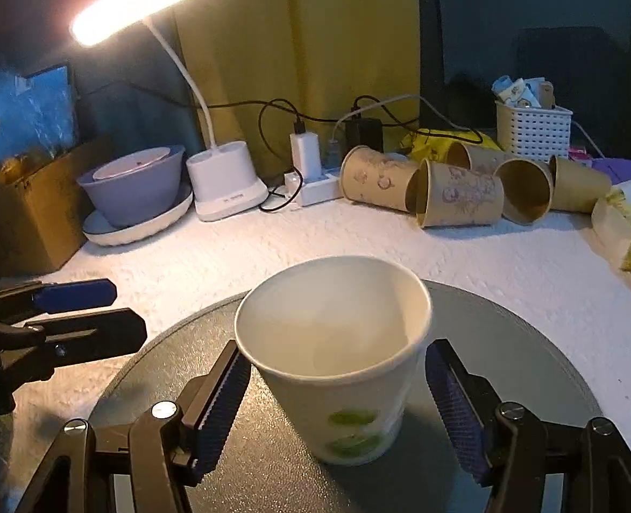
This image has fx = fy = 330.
In this photo, of the purple bowl near x=133, y=185 and the spot at pixel x=284, y=458, the more distant one is the purple bowl near x=133, y=185.
The distance between the lens and the round grey mat near x=531, y=352 is 6.8 inches.
The spot at pixel x=532, y=396 appears at a camera distance of 5.7 inches.
The straight-line distance between the purple bowl near x=133, y=185 and the round grey mat near x=531, y=352 is 17.3 inches.
Looking through the camera, the spot at pixel x=536, y=398 is about 5.7 inches away.
The spot at pixel x=577, y=198 lies at roughly 11.3 inches from the camera.
